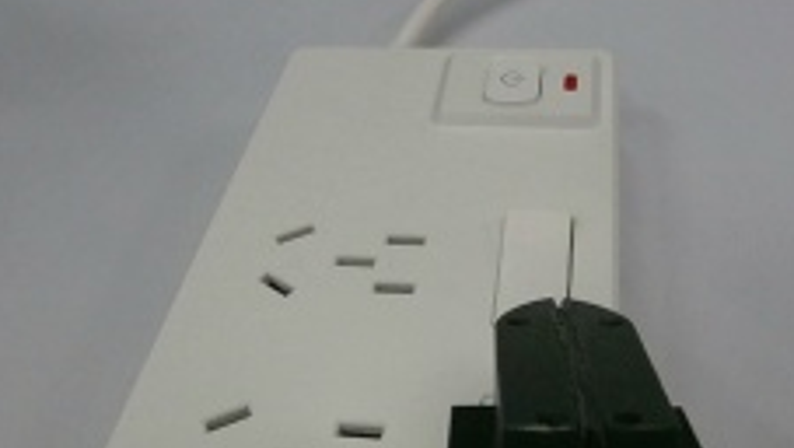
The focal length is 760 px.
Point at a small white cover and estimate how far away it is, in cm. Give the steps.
Pixel: (533, 257)
Endpoints: (498, 262), (568, 267)
Span in pixels = sqrt((568 - 498)**2 + (267 - 262)**2) = 70 px
True span ~ 1.3 cm
Distance from the camera = focal length * true span / span in pixels = 760 * 1.3 / 70 = 14.1 cm
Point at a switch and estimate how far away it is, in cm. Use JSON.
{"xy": [515, 89], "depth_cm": 17.8}
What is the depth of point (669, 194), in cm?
19.2
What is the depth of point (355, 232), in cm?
15.5
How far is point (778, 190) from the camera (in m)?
0.190
